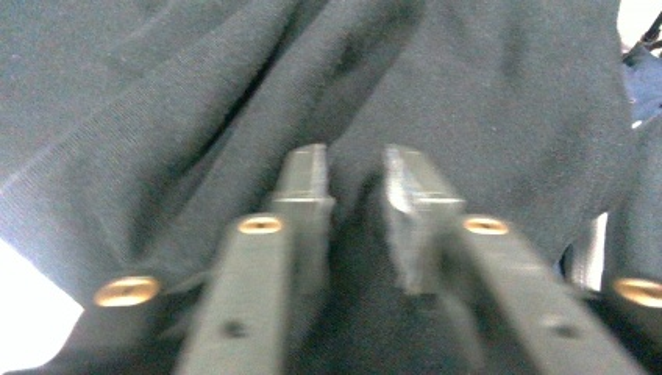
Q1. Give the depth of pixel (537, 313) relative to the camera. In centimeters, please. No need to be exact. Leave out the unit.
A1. 5

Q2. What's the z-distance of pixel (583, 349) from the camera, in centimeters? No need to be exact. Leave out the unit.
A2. 5

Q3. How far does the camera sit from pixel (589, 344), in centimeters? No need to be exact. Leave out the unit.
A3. 5

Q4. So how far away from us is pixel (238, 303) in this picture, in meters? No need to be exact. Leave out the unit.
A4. 0.06

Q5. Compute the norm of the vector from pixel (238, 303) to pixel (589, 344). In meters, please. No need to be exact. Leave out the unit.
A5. 0.05

